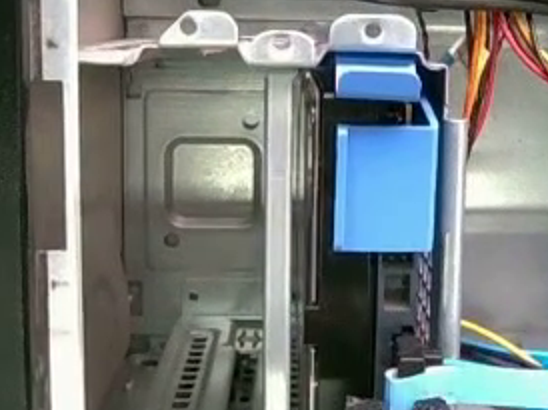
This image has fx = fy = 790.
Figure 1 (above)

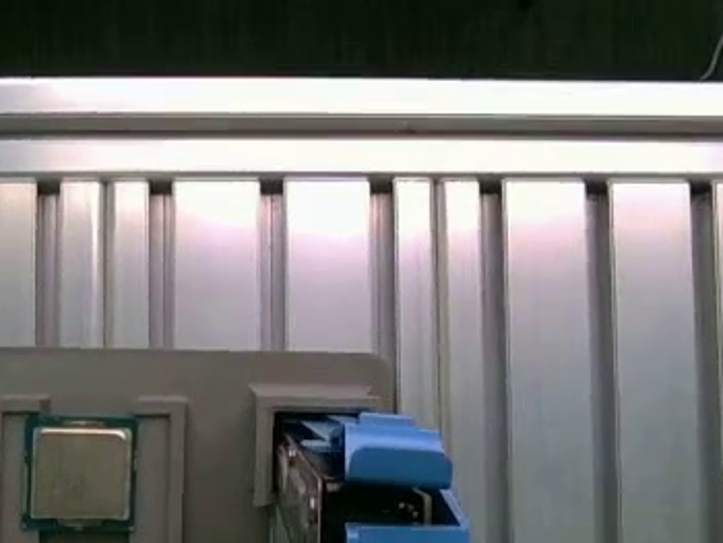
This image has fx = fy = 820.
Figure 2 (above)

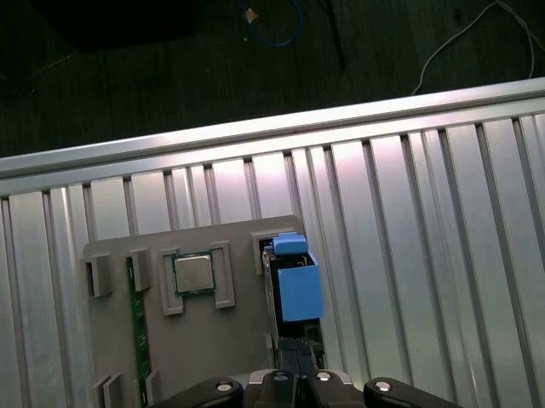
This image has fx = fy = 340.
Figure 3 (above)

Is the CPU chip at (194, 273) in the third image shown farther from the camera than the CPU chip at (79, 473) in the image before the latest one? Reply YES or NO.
YES.

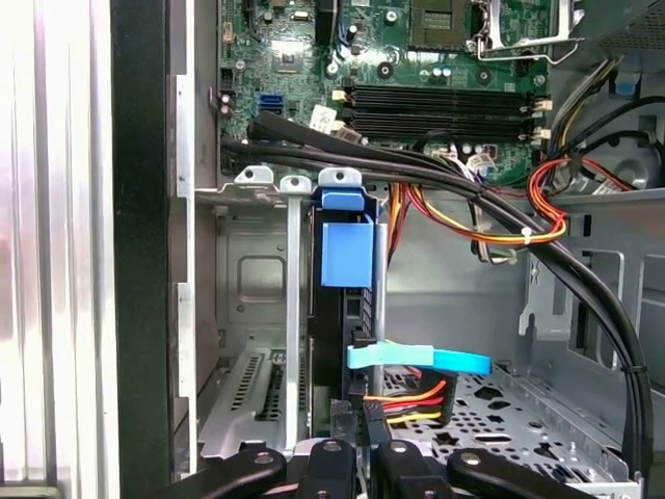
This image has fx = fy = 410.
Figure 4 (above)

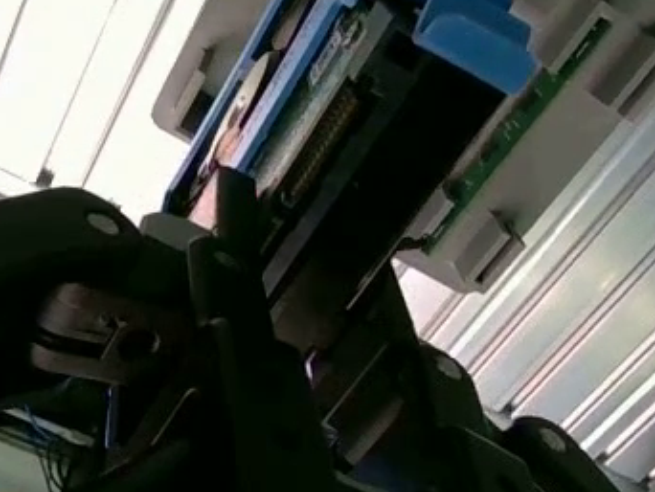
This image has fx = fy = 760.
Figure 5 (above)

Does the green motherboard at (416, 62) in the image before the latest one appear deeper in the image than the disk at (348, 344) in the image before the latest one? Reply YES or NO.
YES.

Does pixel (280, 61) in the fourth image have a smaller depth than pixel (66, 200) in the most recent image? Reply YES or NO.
NO.

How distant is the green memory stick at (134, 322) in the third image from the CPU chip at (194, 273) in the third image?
Around 2.5 inches.

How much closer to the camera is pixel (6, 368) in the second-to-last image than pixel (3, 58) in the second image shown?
30.2 inches.

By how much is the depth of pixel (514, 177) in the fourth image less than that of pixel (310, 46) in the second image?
32.5 inches.

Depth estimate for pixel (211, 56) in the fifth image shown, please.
Around 14.7 inches.

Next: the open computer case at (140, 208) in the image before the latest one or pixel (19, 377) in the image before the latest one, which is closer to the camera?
The open computer case at (140, 208) in the image before the latest one.

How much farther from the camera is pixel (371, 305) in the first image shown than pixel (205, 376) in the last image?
3.1 inches.

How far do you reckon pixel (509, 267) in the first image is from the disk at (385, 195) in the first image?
Around 7.3 inches.

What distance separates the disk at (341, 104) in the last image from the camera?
Around 5.6 inches.

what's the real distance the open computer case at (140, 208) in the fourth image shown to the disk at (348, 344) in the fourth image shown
Around 3.8 inches.

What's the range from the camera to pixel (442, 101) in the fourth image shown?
Around 11.8 inches.

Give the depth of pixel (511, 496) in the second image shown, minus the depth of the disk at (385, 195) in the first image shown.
5.0 inches.

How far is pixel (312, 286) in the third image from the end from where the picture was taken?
Around 6.6 inches.

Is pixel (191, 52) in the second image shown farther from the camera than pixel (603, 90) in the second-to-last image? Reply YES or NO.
YES.

